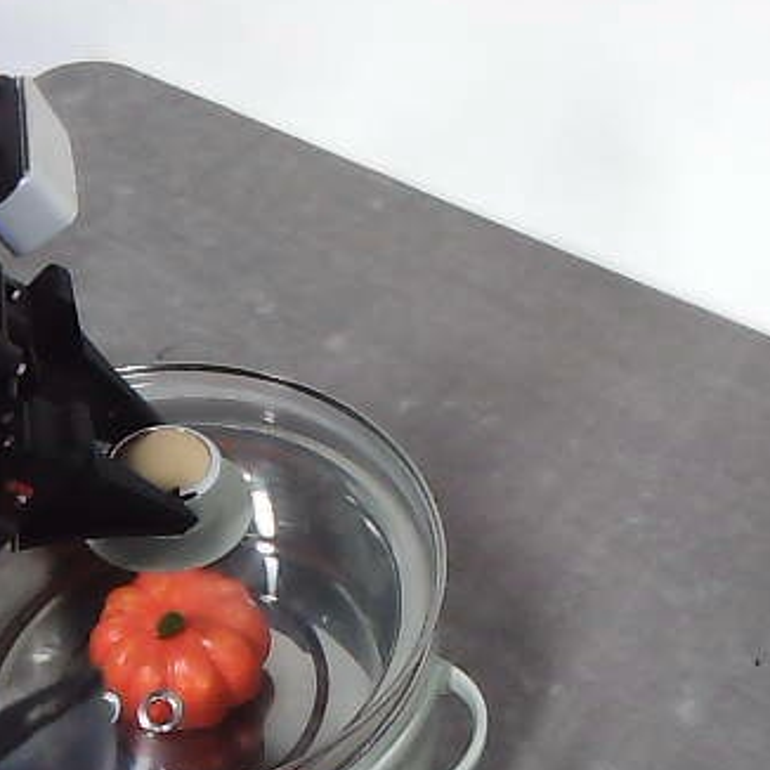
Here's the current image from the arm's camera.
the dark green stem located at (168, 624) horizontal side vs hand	left
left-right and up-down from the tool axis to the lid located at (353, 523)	left 7 cm and down 14 cm
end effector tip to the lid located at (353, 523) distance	41 cm
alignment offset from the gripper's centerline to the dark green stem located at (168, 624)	left 14 cm and down 15 cm
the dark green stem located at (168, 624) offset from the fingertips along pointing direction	31 cm
